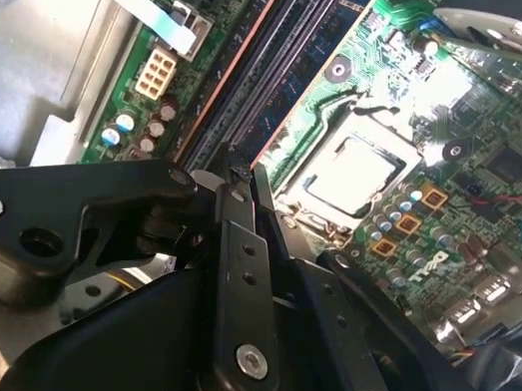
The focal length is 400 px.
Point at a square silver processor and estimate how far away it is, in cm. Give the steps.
Pixel: (356, 164)
Edges: (310, 212), (392, 129)
Apparent size = √((392 - 310)² + (212 - 129)²) = 117 px
Physical size ≈ 5.7 cm
Distance from the camera = focal length · physical size / apparent size = 400 · 5.7 / 117 = 19.5 cm
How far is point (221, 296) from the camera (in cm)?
7.5
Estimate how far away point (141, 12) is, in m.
0.143
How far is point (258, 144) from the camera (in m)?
0.171
